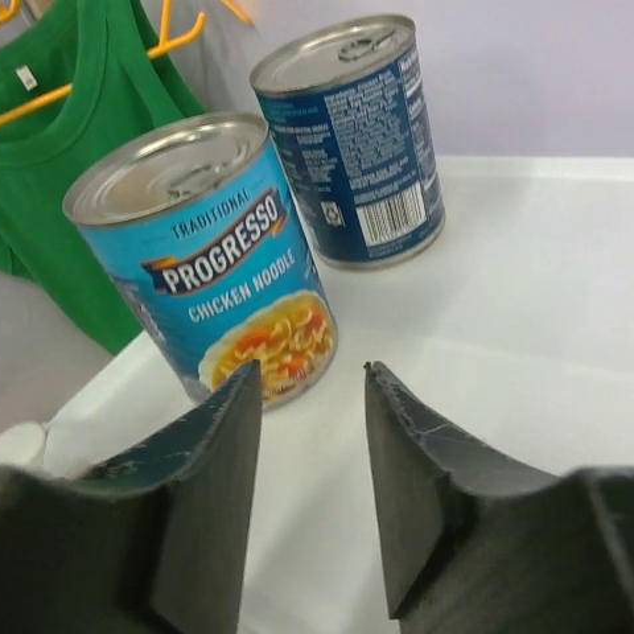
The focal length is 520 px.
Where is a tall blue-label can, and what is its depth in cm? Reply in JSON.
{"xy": [340, 91], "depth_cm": 23.0}
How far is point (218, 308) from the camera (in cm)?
20.0
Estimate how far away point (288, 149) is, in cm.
26.4
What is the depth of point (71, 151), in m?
0.47
